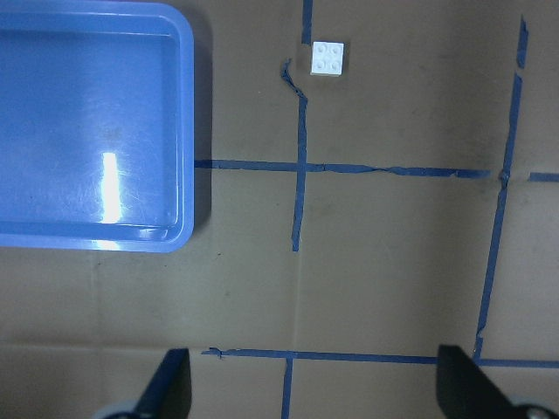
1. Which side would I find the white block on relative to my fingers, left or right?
Right.
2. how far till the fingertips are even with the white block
Approximately 11.4 in.
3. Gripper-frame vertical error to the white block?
Up: 7.6 in.
